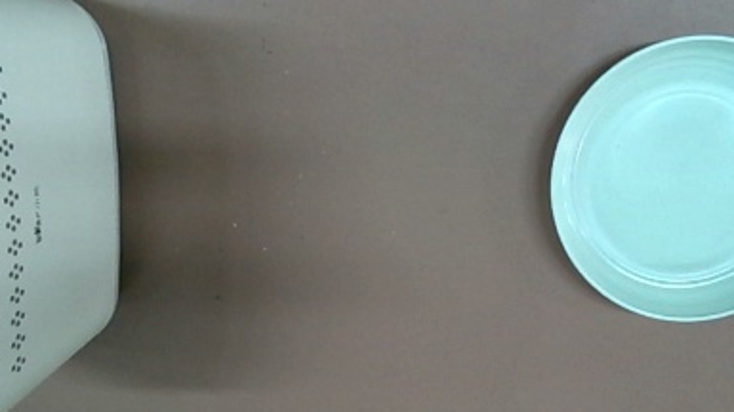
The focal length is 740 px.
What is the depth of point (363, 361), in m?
0.55
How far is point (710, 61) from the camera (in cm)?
49.5
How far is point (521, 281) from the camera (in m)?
0.54
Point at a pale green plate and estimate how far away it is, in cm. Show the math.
Position in the image: (696, 178)
Edge pixels: (695, 37), (695, 319)
Size in pixels = 319 − 37 = 282 px
True size ≈ 19.8 cm
Distance from the camera = focal length × true size ÷ size in pixels = 740 × 19.8 ÷ 282 = 52.0 cm
